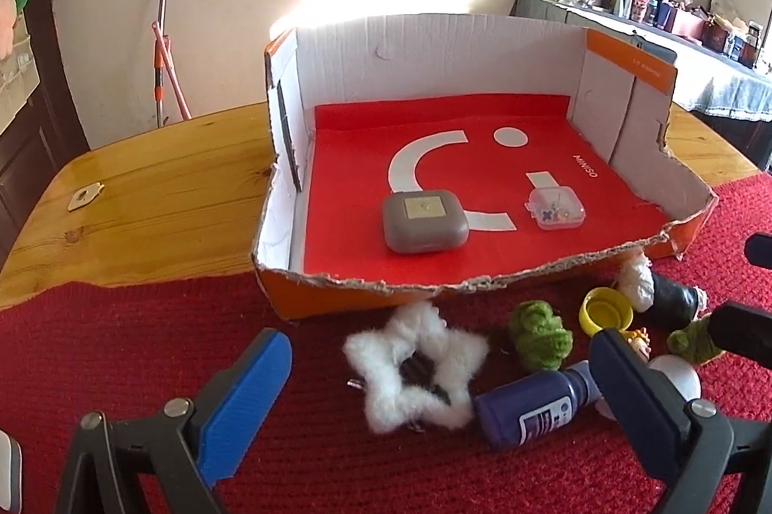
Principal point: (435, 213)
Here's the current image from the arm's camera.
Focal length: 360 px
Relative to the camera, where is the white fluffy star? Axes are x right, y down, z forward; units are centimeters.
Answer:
(-1.0, 6.7, 16.0)
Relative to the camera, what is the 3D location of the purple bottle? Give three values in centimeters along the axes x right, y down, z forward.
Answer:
(4.0, 7.4, 13.3)
